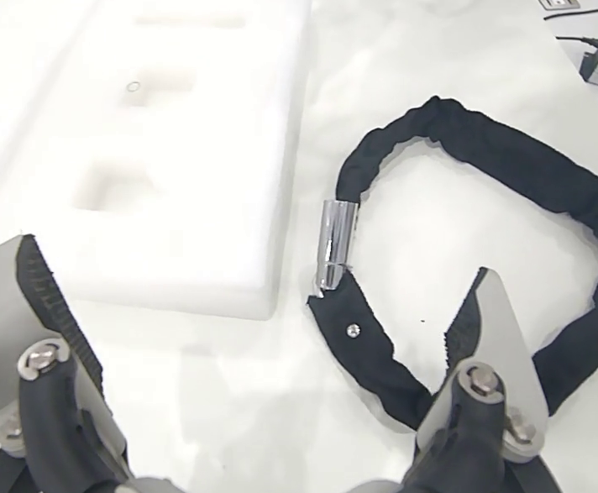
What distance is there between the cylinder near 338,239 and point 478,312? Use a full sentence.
Point 478,312 lies at a distance from the cylinder near 338,239 of about 12 cm.
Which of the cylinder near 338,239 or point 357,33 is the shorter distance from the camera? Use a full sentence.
The cylinder near 338,239 and point 357,33 differ in depth, and the closer of them is the cylinder near 338,239.
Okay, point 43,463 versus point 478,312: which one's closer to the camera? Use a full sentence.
Of point 43,463 and point 478,312, the one in front from the camera's view is point 43,463.
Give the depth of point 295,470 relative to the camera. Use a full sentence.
Point 295,470 lies at roughly 20 cm from the camera.
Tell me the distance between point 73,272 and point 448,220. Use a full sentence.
Point 448,220 lies at a distance from point 73,272 of about 23 cm.
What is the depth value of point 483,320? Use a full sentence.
Point 483,320 is at a depth of 10 cm.
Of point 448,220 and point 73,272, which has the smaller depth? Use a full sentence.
Between point 448,220 and point 73,272, the lens is nearest to point 73,272.
